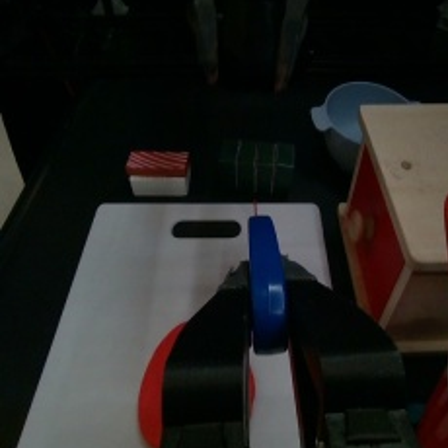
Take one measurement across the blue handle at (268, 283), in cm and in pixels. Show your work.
Physical span ≈ 1.1 cm
Endpoints: (252, 285), (283, 283)
Span in pixels = √((283 − 252)² + (285 − 283)²) = 31 px
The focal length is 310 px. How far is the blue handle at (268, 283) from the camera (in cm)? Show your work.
Distance from the camera = focal length × physical span / span in pixels = 310 × 1.1 / 31 = 11.0 cm
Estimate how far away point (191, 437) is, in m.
0.07
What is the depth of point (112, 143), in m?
0.49
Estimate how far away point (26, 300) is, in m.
0.32
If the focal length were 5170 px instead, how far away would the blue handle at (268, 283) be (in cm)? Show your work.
Distance from the camera = focal length × physical span / span in pixels = 5170 × 1.1 / 31 = 183.5 cm
